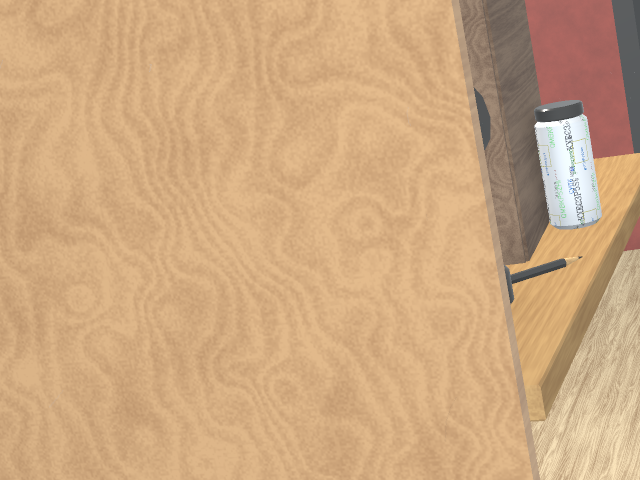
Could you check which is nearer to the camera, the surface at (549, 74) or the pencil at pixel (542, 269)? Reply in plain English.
The pencil at pixel (542, 269), by the look of it.
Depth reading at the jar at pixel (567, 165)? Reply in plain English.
It's roughly 1.51 m from the lens.
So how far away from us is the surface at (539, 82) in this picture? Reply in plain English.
Around 4.34 m.
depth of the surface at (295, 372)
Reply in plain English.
I'd estimate 0.97 m.
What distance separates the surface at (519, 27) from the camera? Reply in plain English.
Its depth is about 1.56 m.
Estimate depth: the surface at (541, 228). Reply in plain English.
1.53 m.
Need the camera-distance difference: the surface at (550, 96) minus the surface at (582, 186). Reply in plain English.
It's 2.83 m deeper.
